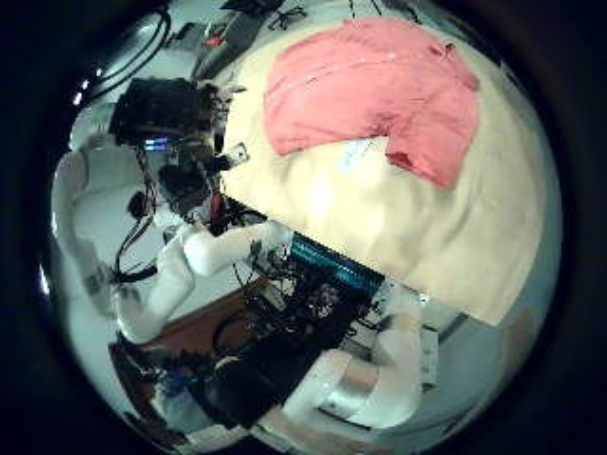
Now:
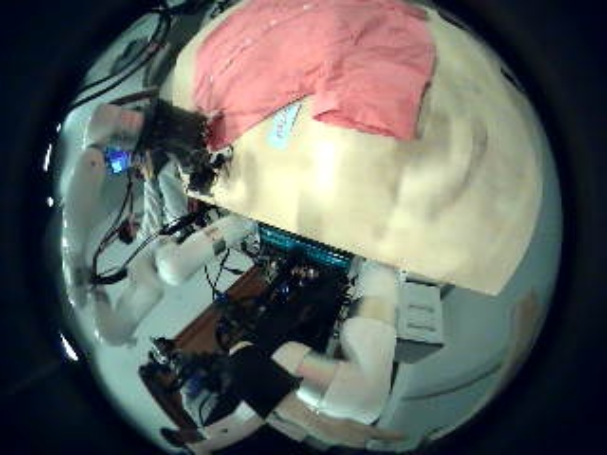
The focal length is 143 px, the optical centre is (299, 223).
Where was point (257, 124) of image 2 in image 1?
[328, 144]
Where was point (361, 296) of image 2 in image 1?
[392, 313]
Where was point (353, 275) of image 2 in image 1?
[377, 299]
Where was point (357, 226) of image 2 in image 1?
[397, 253]
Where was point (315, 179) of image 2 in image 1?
[371, 206]
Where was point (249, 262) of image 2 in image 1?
[252, 274]
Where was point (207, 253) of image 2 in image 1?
[244, 251]
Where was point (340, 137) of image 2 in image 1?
[399, 178]
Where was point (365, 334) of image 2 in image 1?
[400, 345]
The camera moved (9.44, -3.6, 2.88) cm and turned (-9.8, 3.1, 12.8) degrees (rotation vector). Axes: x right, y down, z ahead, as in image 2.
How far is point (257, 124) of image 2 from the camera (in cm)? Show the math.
Same point in image 1: (328, 144)
Lens distortion: too large to triangulate
Depth ≈ 26.0 cm
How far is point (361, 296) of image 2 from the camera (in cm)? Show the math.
Same point in image 1: (392, 313)
Lens distortion: too large to triangulate
Depth ≈ 22.9 cm
